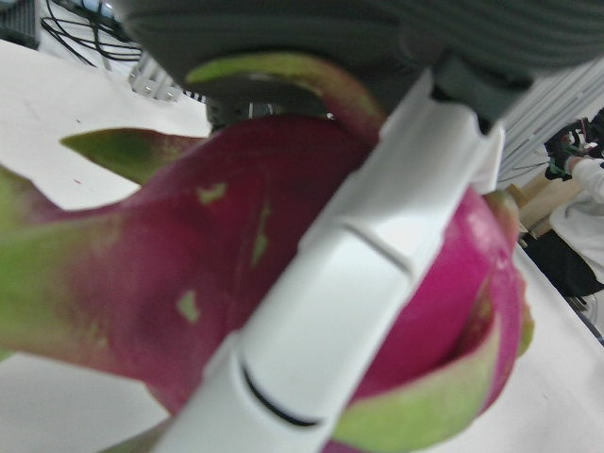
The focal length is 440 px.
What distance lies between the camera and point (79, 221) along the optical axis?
9.7 cm

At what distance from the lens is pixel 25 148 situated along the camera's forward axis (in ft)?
1.285

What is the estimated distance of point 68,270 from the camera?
9.4cm

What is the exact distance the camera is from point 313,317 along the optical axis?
64mm

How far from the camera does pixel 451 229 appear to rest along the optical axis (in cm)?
8.5

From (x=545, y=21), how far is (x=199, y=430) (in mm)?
76

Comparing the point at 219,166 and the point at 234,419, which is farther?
the point at 219,166

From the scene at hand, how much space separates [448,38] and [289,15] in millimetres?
28

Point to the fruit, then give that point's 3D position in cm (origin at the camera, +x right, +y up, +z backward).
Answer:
(142, 282), at (-3.3, -1.2, -9.0)

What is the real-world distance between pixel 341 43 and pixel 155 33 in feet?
0.116

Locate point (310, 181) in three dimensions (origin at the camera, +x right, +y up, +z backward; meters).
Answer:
(0.001, 0.009, -0.087)

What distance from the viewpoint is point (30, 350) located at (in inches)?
3.78

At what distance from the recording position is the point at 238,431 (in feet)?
0.201

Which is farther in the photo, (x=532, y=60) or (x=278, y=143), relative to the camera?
(x=278, y=143)

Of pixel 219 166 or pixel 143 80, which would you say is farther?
pixel 143 80

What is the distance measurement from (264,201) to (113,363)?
1.95 inches

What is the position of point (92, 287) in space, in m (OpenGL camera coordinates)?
(-0.045, -0.013, -0.093)

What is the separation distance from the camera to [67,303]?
94mm
